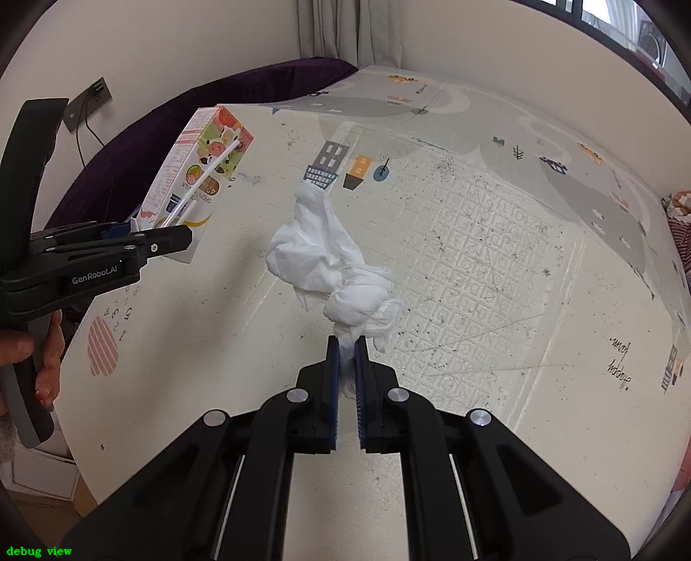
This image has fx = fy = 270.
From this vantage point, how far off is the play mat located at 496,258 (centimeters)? 34.5 cm
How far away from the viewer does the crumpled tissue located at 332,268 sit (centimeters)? 13.5 cm
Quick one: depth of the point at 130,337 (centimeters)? 31.4 cm
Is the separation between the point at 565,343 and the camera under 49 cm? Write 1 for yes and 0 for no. 1
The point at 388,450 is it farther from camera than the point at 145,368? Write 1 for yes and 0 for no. 0
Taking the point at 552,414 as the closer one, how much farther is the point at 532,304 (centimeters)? 7.3 cm
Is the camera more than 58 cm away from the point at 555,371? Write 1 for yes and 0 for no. 0
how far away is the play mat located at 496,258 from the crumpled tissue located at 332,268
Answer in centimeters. 30.9 cm
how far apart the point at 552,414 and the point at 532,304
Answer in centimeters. 15.9 cm
